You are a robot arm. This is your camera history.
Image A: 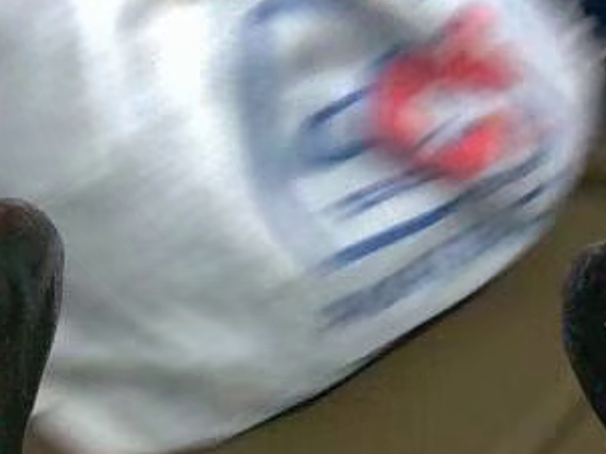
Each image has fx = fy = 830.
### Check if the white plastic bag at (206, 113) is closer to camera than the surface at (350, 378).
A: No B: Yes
B: Yes

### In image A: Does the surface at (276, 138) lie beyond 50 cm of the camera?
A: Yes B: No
B: No

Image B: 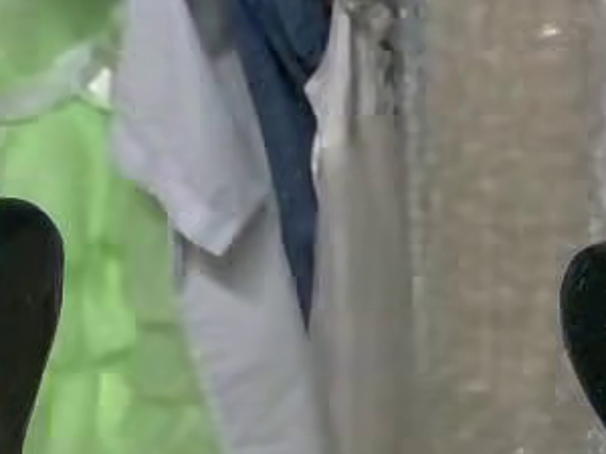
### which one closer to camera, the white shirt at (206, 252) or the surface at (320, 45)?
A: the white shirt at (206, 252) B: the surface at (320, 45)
B: the surface at (320, 45)

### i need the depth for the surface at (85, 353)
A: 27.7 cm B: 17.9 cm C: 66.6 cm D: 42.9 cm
C: 66.6 cm

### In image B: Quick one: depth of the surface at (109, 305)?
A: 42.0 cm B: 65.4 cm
B: 65.4 cm

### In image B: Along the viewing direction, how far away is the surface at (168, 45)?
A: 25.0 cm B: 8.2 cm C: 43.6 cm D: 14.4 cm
C: 43.6 cm

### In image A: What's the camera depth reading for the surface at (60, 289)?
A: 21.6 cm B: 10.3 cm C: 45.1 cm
B: 10.3 cm

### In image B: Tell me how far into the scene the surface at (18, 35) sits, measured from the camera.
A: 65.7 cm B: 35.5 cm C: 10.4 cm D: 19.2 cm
A: 65.7 cm

